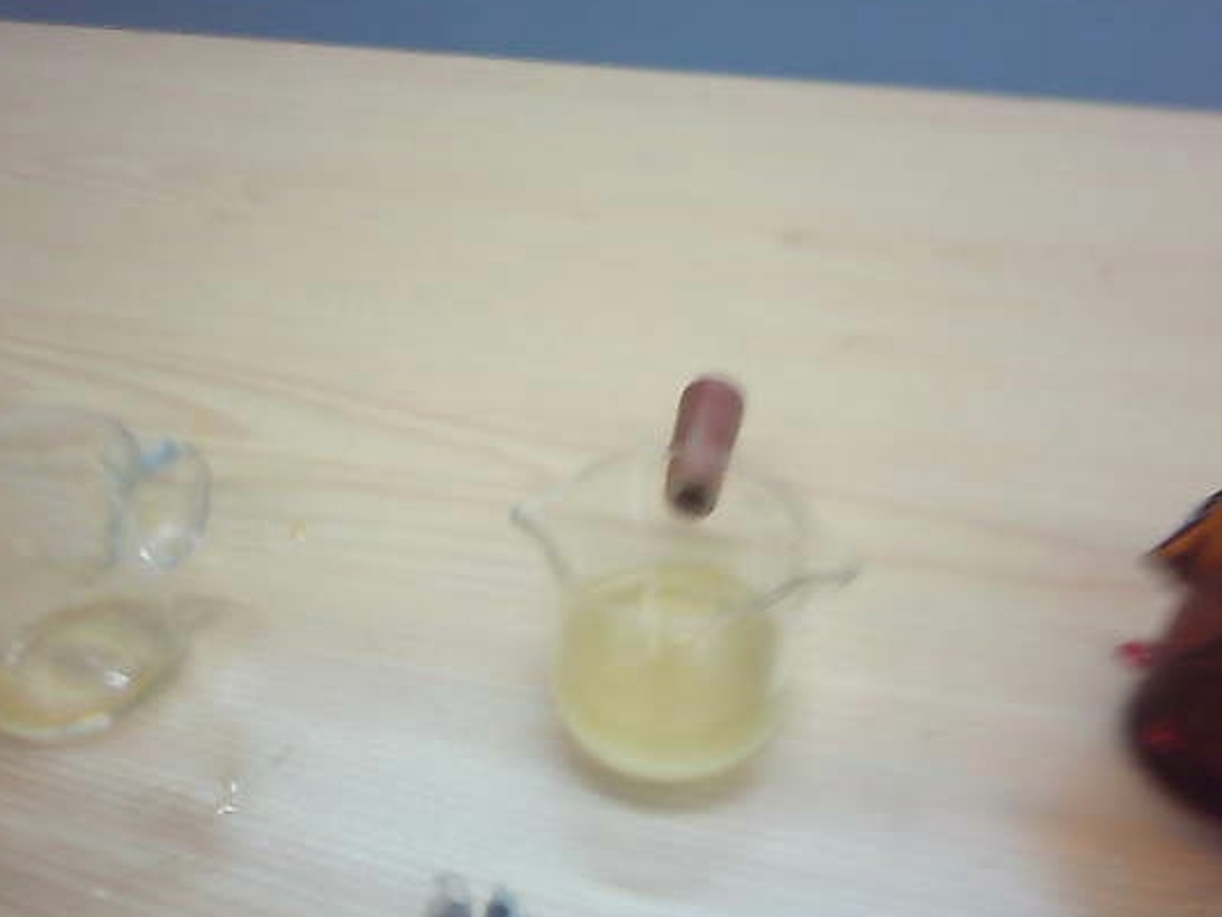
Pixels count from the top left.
**Question:** If this photo were mirrored top-to-bottom, would the juice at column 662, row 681 appear on the left or right of the measuring cup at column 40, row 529?
**Answer:** right

**Question:** To switch this shot from landscape to portrait, suppose you rotate it a quarter turn to the left, counterclockwise. Would the juice then sit below or above the measuring cup?
**Answer:** above

**Question:** If you cropped rows off the bottom of the photo one at a time, which of the measuring cup or the juice would disappear first?
**Answer:** the juice

